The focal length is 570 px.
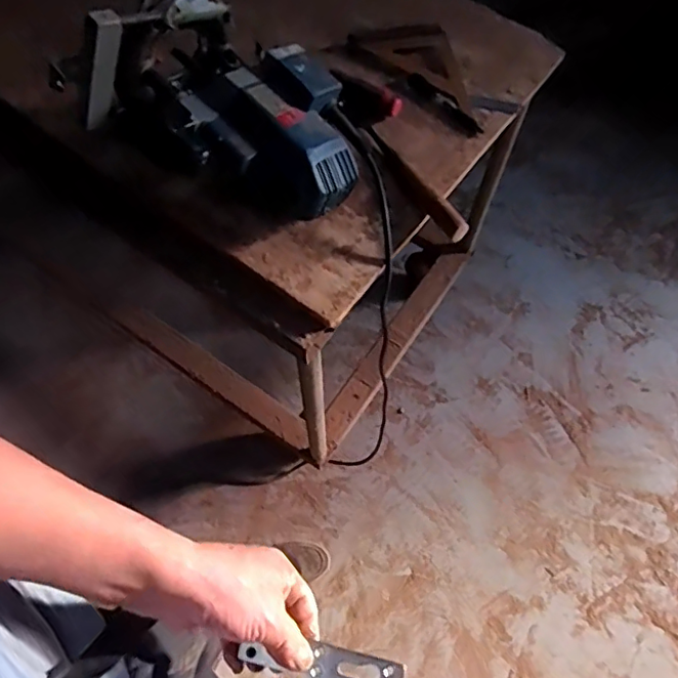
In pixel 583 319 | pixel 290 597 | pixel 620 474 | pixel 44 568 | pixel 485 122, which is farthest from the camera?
pixel 583 319

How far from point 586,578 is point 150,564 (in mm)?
1101

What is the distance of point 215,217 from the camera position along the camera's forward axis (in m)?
0.711

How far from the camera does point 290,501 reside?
4.158 feet

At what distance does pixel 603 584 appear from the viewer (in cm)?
118.4

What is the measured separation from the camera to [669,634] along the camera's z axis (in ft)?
3.733

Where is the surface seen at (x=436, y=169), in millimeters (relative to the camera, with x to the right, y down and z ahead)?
(127, -221, 746)

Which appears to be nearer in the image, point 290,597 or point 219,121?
point 290,597

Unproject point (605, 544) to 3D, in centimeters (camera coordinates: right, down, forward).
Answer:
(56.7, 43.7, 121.8)

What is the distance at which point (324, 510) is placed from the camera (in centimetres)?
126.2

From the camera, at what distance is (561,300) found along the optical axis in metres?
1.470

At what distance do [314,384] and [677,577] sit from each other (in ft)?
3.082

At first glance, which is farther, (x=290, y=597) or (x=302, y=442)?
(x=302, y=442)

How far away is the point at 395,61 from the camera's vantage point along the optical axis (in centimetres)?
81.1

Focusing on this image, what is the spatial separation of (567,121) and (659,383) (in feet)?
2.600

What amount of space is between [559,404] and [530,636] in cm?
50.7

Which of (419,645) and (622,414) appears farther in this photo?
(622,414)

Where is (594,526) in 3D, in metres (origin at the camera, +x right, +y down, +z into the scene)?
(0.549, 0.404, 1.231)

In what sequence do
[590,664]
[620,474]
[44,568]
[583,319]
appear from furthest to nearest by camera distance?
[583,319] > [620,474] > [590,664] > [44,568]

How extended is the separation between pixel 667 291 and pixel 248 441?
3.647 feet

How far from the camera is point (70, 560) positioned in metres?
0.345

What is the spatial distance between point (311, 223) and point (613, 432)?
38.29 inches

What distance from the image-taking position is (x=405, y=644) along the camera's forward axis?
1142 mm
